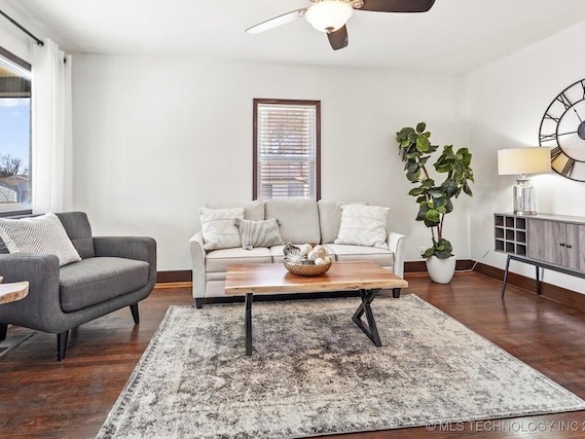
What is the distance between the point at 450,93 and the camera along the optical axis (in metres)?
4.72

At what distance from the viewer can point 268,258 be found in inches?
131

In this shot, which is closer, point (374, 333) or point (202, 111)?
point (374, 333)

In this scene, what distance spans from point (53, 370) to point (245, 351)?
1.14m

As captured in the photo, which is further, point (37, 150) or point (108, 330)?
point (37, 150)

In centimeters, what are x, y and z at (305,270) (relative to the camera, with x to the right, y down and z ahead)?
(9, 36, 244)

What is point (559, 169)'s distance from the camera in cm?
346

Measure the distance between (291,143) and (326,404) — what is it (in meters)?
3.25

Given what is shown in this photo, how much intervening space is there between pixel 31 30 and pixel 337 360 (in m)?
3.93

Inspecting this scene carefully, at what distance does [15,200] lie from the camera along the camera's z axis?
3112 millimetres

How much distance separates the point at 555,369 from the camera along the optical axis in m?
2.11

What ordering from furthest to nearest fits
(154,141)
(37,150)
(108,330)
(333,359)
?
(154,141) → (37,150) → (108,330) → (333,359)

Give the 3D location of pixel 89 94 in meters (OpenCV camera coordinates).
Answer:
(-2.31, -1.43, 3.95)

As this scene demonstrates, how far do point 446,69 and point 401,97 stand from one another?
0.65 m

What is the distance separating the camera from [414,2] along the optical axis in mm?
2111

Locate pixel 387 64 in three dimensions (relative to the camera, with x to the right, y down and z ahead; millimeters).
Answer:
(1156, -1901, 4335)

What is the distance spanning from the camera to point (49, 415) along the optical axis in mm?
1637

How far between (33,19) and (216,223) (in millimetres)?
2473

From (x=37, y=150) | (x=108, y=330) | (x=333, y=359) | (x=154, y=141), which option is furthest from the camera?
(x=154, y=141)

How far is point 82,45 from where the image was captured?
3710 millimetres

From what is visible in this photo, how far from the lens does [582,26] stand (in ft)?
10.7

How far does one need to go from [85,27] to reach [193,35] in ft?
3.26

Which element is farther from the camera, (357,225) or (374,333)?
(357,225)
